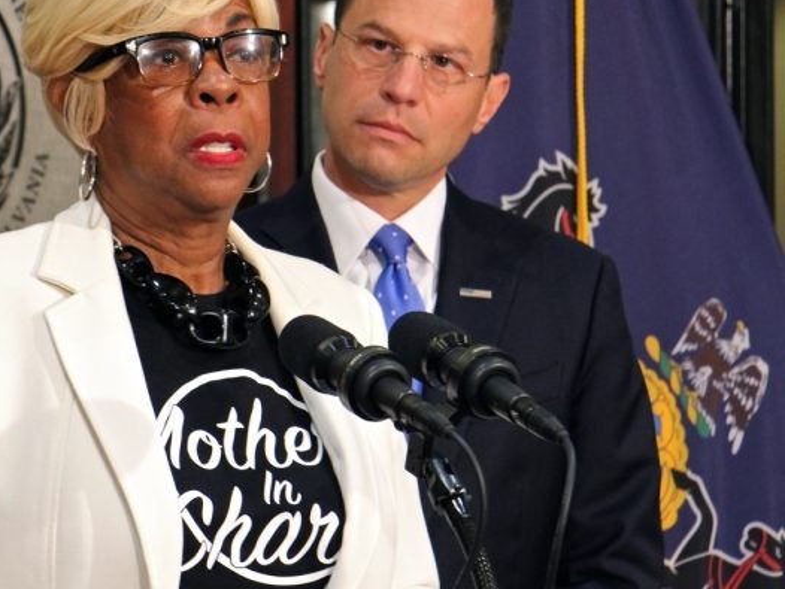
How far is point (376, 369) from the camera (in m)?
4.364
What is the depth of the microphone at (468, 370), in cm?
435.6
